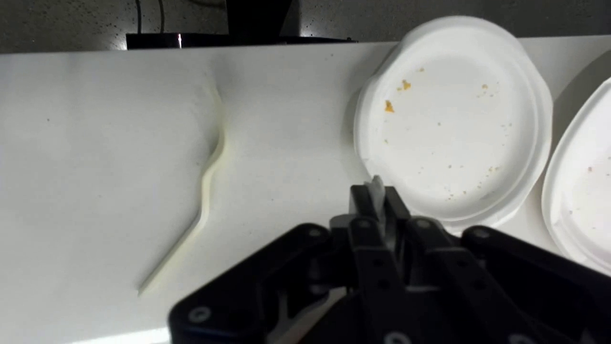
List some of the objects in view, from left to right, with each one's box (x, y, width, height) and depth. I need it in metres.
white paper plate: [355, 17, 197, 215]; 0.252 m
white paper plate: [542, 79, 69, 196]; 0.277 m

